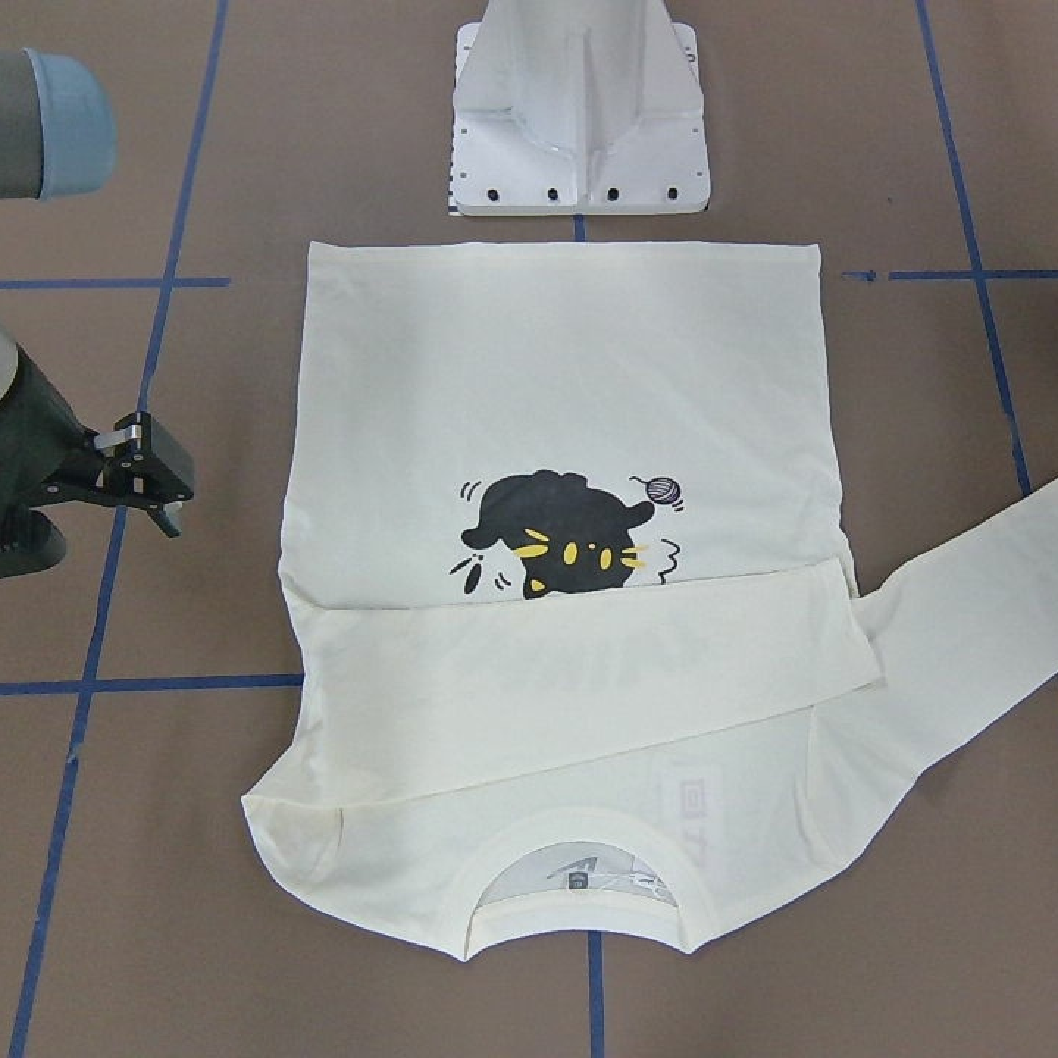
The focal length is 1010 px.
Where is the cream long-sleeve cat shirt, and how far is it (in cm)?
(582, 623), 84.1 cm
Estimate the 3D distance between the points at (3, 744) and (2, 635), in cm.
9.1
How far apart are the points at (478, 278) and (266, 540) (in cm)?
32.3
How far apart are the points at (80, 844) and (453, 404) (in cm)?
46.0
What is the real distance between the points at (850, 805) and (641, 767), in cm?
16.6
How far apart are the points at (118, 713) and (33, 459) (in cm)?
35.4
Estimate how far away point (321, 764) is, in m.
0.77
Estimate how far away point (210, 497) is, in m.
0.88
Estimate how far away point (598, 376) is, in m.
0.95
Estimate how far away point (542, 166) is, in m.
1.04
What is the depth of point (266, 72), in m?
1.09
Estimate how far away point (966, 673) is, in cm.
84.4
